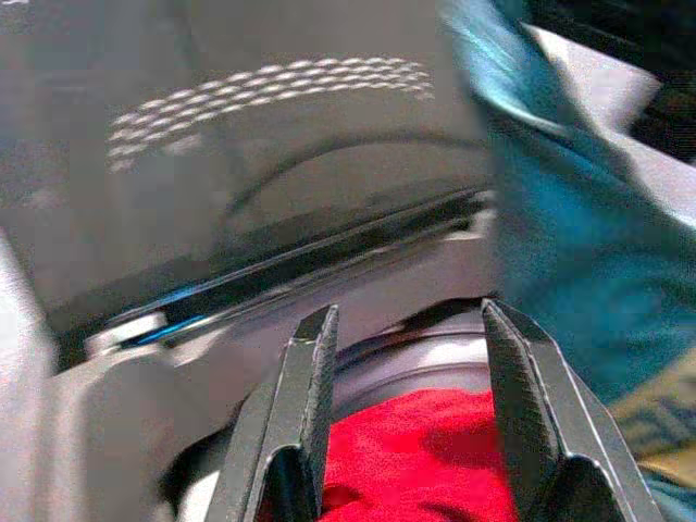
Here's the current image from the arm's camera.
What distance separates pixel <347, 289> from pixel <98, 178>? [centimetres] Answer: 21.6 centimetres
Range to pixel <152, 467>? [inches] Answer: 11.9 inches
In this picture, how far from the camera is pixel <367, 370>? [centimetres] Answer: 47.0 centimetres
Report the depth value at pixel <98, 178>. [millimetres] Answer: 320 millimetres
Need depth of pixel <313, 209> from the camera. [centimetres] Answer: 41.5 centimetres
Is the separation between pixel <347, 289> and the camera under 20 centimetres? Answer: nope
